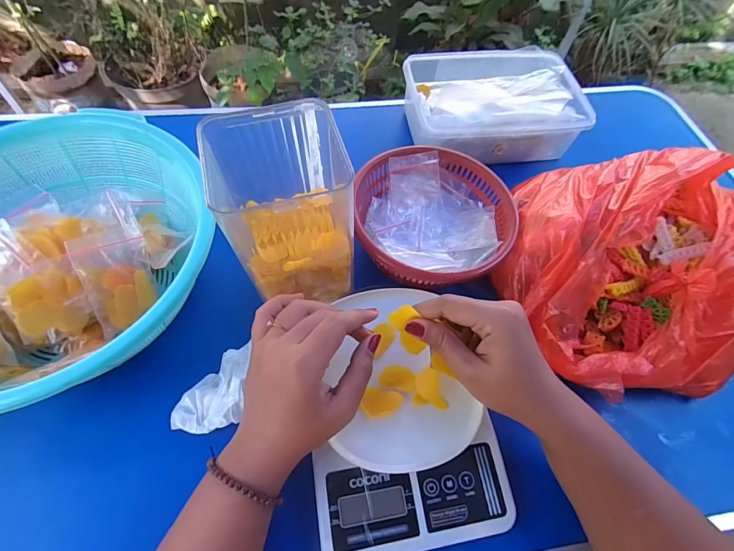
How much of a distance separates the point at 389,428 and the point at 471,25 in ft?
5.06

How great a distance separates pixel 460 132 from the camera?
478 millimetres

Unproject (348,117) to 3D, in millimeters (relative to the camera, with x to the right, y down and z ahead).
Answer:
(-28, -243, 579)

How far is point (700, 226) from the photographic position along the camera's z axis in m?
0.38

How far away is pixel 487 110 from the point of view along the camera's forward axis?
0.50m

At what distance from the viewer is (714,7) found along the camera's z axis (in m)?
1.66

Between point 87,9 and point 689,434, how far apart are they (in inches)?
88.31

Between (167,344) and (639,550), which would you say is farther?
(167,344)

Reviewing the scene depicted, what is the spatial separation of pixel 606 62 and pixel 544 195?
1249mm

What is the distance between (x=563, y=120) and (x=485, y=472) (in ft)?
1.46

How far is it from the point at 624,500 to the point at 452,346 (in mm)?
157

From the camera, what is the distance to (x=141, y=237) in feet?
1.21

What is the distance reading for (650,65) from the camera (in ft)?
4.35

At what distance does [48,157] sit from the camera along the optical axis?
41.1cm

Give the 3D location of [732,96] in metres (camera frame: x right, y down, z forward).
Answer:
(1.671, -0.818, 1.721)

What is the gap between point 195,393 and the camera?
1.121 feet

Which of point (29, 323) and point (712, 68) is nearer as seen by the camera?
point (29, 323)

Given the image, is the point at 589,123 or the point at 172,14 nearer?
the point at 589,123

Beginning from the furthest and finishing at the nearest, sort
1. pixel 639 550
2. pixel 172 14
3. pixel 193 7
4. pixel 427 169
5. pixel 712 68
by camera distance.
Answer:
pixel 712 68 → pixel 193 7 → pixel 172 14 → pixel 427 169 → pixel 639 550

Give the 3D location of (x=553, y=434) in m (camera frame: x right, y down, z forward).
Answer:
(0.134, 0.115, 0.270)

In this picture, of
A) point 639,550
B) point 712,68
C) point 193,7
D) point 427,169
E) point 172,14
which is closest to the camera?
point 639,550

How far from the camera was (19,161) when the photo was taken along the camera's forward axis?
40.1cm

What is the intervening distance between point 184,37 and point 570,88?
1.27m
